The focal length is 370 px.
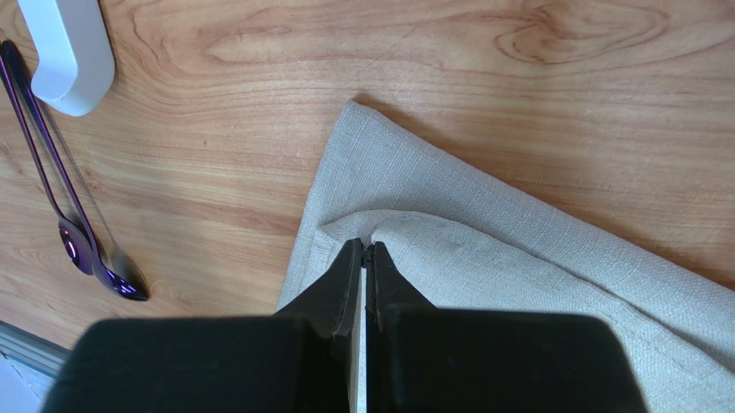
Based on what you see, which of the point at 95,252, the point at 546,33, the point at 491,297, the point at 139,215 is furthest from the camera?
the point at 95,252

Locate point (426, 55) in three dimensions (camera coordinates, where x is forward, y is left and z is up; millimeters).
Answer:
(133, -23, 54)

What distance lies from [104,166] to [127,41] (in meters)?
0.099

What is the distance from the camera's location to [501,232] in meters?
0.149

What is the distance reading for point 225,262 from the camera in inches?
9.67

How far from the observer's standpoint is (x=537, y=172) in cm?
13.9

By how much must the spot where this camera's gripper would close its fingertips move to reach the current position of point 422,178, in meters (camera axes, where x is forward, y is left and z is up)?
(0.004, -0.025, 0.028)

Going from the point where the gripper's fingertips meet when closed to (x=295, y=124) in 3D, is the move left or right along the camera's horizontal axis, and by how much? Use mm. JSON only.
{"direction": "left", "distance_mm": 30}

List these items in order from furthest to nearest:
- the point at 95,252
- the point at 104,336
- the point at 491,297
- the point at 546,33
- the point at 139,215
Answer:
the point at 95,252, the point at 139,215, the point at 491,297, the point at 546,33, the point at 104,336

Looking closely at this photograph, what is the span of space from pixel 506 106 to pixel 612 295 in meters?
0.085

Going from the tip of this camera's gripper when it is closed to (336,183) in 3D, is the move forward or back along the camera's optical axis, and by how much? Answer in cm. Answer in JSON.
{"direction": "forward", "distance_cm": 2.1}

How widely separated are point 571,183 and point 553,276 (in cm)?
3.8

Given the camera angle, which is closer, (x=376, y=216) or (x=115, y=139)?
(x=376, y=216)

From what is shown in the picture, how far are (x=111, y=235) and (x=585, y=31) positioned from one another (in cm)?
32.7

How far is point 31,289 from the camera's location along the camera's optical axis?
0.421 meters

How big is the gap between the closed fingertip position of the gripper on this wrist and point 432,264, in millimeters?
33

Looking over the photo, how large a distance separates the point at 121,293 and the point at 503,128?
1.039 ft

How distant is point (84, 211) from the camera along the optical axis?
26.9cm

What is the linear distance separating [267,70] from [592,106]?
5.00 inches

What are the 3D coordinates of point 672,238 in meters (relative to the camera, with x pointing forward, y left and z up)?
(0.132, -0.111, -0.012)

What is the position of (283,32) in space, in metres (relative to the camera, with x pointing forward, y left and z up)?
(0.150, 0.032, 0.071)

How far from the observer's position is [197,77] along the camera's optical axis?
0.178 meters

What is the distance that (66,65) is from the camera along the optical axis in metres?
0.178

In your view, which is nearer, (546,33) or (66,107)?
(546,33)

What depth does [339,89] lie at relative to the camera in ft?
0.502

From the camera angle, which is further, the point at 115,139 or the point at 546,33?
the point at 115,139

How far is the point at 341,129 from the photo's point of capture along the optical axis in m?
0.159
